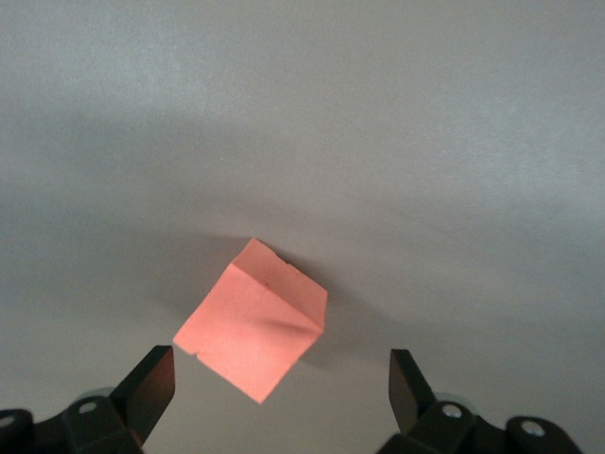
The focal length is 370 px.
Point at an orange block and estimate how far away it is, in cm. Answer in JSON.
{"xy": [259, 319], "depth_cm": 19.8}
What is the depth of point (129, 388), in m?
0.118
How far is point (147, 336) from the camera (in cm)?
27.0
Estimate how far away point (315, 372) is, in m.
0.266
